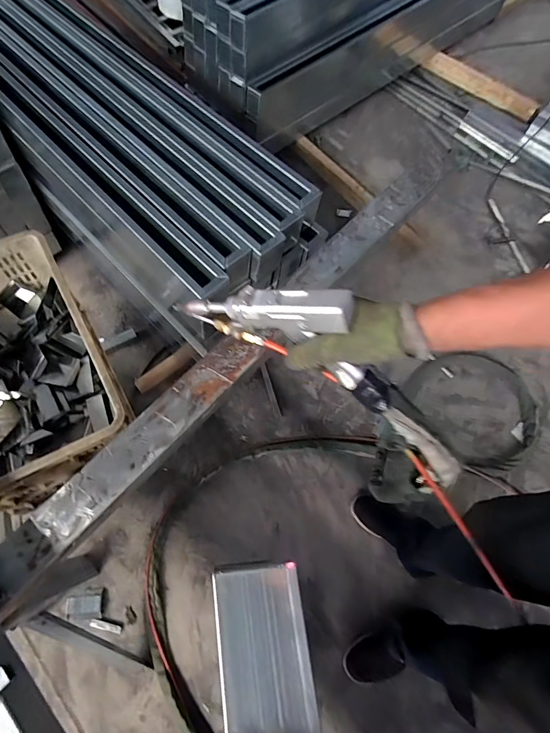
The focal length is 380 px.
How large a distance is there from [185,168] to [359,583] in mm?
1256

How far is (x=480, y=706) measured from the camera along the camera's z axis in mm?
712

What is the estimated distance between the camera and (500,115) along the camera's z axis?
2.083 m

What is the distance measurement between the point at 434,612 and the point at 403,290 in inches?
49.14

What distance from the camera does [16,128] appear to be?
0.965 meters

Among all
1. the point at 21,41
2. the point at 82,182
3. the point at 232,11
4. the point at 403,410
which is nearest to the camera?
the point at 403,410

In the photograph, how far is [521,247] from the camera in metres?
1.787

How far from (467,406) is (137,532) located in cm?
122.3

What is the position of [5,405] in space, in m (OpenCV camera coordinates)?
(-0.640, 0.095, 0.812)

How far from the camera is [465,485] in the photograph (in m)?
1.298

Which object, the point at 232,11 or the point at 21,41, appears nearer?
the point at 21,41

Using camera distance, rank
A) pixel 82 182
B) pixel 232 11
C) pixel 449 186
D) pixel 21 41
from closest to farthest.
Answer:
pixel 82 182 < pixel 21 41 < pixel 232 11 < pixel 449 186

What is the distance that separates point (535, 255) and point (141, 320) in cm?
164.1

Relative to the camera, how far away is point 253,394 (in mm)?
1379

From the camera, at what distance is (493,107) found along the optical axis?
210.5 centimetres

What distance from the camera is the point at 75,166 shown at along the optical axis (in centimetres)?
87.4

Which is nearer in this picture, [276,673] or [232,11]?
[276,673]

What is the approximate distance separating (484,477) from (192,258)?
3.845ft

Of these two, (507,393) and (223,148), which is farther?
(507,393)

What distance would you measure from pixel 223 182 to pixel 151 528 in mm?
1009

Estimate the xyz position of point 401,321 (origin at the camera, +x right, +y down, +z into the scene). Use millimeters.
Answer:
(122, -43, 413)

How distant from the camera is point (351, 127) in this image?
203.7 centimetres

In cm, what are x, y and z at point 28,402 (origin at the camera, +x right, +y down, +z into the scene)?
(-57.6, 8.6, 80.6)
